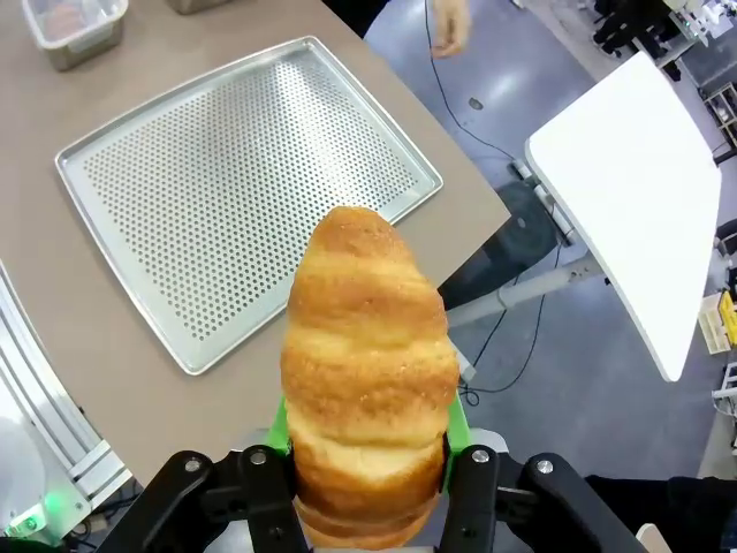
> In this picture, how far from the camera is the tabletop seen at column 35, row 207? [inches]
About 13.9 inches from the camera.
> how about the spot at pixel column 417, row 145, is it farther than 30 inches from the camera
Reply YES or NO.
NO
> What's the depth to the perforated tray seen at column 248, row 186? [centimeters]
About 45.8 centimeters.
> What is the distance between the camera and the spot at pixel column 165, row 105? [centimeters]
44.3 centimeters from the camera.
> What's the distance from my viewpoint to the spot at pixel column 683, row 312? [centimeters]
Depth: 76.9 centimeters.
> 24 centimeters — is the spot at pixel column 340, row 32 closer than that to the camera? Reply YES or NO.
NO
